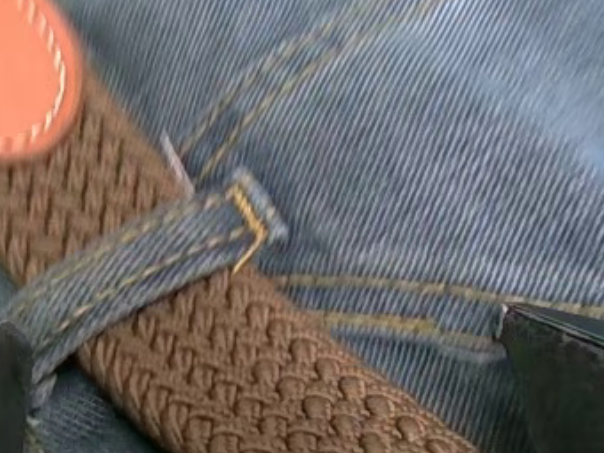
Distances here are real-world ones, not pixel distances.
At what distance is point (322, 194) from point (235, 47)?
3.1 cm

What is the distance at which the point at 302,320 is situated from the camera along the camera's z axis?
9.2cm

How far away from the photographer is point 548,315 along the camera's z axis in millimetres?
92

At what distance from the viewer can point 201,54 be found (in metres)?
0.120

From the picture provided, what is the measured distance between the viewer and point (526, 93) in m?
0.117

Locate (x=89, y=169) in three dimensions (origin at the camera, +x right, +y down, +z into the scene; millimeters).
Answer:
(-33, -9, 106)

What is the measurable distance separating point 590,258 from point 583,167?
0.046ft

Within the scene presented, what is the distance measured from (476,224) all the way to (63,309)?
64mm

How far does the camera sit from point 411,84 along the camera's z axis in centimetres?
11.6

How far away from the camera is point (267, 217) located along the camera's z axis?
0.109 meters

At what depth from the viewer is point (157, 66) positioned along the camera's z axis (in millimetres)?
120

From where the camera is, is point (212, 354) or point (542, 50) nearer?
point (212, 354)

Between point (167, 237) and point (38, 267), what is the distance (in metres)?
0.020

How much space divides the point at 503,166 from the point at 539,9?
1.25 inches

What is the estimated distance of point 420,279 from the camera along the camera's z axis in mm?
109

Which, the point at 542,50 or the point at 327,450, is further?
the point at 542,50

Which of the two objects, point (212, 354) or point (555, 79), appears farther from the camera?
point (555, 79)

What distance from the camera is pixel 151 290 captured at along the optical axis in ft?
0.315

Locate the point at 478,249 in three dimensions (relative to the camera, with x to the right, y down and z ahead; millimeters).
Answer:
(27, 4, 110)

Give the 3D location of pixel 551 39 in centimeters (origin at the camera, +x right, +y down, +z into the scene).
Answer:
(4.1, -3.1, 12.3)
